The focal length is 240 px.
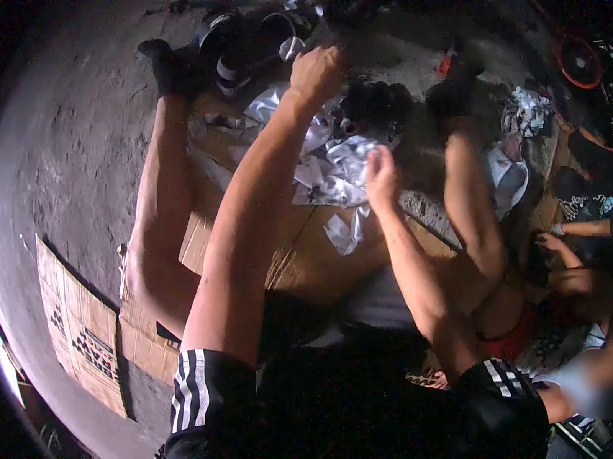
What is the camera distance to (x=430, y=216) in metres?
0.562

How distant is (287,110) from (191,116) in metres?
0.330

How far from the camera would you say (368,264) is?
52.2 centimetres

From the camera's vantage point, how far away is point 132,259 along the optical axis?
0.364 meters

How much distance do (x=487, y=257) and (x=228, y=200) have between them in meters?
0.557

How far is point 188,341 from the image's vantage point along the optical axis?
18.2 cm

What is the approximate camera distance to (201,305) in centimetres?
19.8

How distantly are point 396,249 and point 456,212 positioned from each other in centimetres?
20.3

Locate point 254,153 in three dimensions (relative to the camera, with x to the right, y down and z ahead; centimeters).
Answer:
(-6.0, -8.4, 25.0)

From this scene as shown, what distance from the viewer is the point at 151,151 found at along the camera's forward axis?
1.271ft

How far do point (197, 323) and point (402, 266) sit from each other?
360mm

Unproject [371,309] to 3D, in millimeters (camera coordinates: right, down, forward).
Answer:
(144, 182, 496)

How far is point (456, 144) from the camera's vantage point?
0.470 meters

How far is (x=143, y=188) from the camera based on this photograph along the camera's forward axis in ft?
1.262

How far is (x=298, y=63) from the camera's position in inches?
11.97

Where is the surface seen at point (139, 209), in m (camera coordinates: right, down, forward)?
(-0.336, -0.040, 0.384)
